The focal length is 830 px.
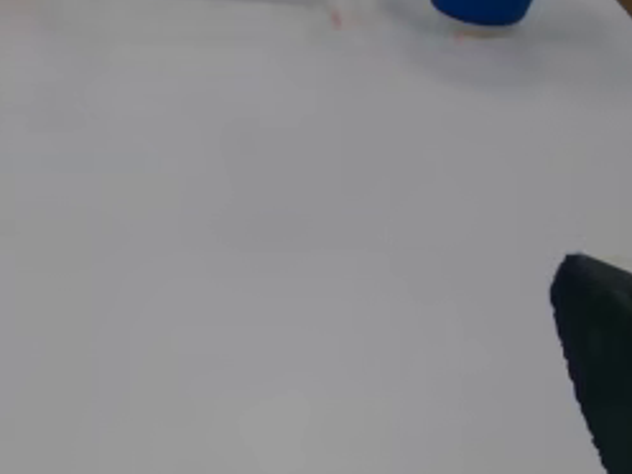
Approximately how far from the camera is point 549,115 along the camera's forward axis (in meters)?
0.472

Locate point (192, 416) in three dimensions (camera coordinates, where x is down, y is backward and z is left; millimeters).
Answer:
(61, -273, 42)

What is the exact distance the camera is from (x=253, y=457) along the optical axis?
0.869ft

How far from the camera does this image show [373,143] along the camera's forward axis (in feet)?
1.392

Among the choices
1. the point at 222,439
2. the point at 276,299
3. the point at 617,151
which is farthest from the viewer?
the point at 617,151

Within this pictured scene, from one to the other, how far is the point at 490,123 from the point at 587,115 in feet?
0.190

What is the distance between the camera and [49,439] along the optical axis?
255 mm

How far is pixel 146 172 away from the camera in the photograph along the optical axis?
0.378 meters

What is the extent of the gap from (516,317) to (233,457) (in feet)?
0.445

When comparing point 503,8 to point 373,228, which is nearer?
point 373,228

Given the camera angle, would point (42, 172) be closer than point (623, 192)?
Yes

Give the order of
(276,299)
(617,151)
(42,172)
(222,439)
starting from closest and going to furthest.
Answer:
1. (222,439)
2. (276,299)
3. (42,172)
4. (617,151)

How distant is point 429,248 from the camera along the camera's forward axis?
0.367 meters

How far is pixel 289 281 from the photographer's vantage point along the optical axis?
1.101 ft

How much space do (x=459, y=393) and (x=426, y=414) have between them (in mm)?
17

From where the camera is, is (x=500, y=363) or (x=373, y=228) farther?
(x=373, y=228)

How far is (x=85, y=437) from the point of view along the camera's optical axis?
0.847ft

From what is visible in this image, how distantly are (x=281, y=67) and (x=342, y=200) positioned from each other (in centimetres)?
12.1

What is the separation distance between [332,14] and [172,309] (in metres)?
0.282

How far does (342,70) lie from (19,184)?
202 mm

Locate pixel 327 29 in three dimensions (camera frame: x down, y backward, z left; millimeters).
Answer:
(-123, -516, -4)

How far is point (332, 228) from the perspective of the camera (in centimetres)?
36.7

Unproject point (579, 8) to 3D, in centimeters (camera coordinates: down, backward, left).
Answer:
(-14.6, -58.8, -16.7)
